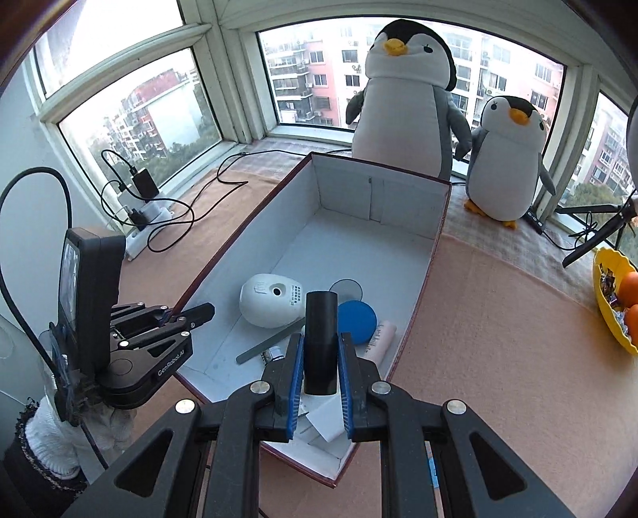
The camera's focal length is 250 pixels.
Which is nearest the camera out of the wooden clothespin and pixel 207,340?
Can't see any wooden clothespin

Any idea how far pixel 199,183 is from the upright black cylinder at 321,339 in m? No need to be exact. Just the number.
0.54

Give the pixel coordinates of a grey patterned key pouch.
Not in this picture

From where this photo was taken, how far away is pixel 430,87 in m? No need to be exact. Just the number.
0.24

Give a pixel on the bare tan tabletop, and its distance along the optical axis in m.
499,339, 0.24 m

